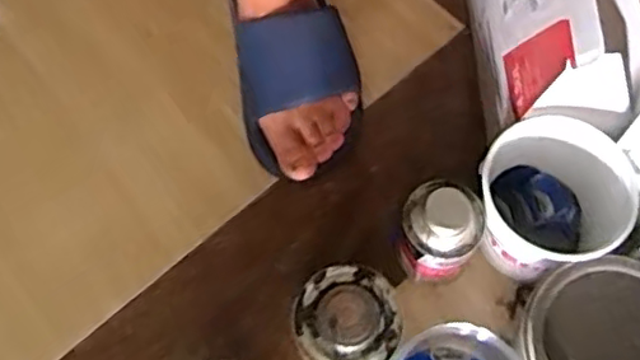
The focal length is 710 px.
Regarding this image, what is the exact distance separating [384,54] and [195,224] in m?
0.27

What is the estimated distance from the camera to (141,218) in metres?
0.70

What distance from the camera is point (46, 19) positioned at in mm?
785

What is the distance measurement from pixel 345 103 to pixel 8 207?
34.7 cm

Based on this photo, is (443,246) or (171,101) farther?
(171,101)

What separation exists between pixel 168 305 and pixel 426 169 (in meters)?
0.27

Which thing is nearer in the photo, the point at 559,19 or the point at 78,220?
the point at 559,19

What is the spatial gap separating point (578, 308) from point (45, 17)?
62.3cm

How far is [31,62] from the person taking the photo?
766 mm

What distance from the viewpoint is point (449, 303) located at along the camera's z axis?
660 mm

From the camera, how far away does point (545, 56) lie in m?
0.54

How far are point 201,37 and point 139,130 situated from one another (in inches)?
5.01

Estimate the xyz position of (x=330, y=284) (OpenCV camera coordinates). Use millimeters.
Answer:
(8, 80, 567)

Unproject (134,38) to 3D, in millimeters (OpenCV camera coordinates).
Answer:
(-205, -156, 773)

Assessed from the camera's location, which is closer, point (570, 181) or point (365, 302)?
point (365, 302)

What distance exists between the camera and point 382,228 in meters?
0.68

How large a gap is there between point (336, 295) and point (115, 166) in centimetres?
29.6

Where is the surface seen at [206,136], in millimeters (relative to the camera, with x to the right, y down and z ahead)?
(-116, -45, 728)

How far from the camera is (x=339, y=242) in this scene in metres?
0.67

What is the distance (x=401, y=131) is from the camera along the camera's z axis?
71.8 centimetres

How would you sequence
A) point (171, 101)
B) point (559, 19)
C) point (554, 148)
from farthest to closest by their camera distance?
point (171, 101)
point (554, 148)
point (559, 19)

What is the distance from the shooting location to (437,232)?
0.57 meters

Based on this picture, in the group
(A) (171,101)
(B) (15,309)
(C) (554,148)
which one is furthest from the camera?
(A) (171,101)
